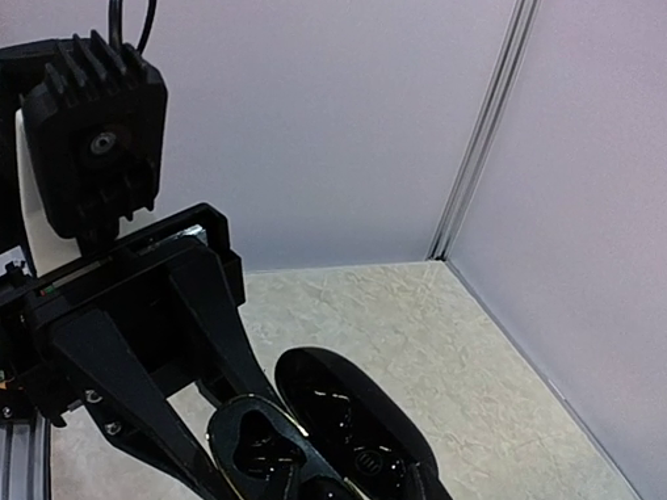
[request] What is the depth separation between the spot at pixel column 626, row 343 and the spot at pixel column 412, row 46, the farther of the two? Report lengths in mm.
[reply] About 115 millimetres
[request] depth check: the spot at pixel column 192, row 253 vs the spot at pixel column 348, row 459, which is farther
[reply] The spot at pixel column 192, row 253
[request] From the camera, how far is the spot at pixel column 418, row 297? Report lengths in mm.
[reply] About 777 millimetres
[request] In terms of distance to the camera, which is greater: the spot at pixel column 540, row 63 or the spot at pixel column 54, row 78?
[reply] The spot at pixel column 540, row 63
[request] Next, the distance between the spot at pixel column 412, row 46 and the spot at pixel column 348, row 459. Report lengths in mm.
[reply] About 679 millimetres
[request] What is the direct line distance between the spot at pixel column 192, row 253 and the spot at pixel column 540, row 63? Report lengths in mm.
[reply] About 719 millimetres
